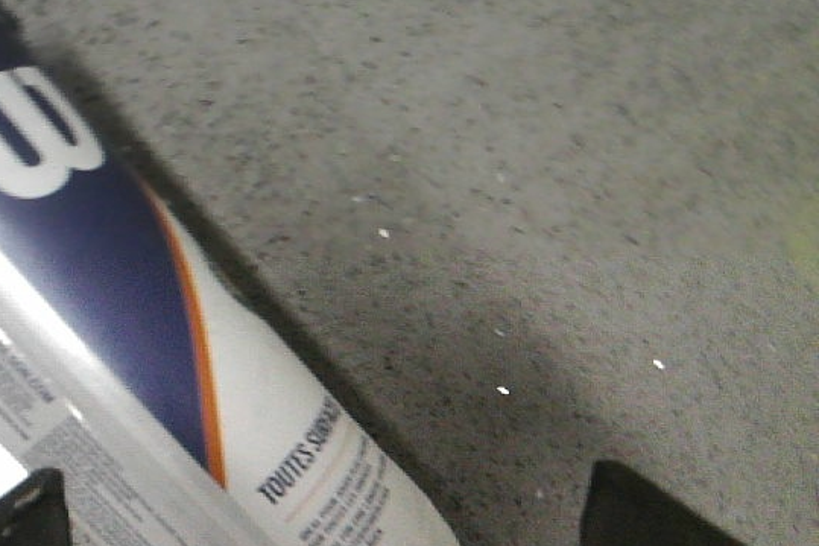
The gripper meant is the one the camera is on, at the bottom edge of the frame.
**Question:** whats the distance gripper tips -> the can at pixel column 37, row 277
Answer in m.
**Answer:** It's 0.097 m.

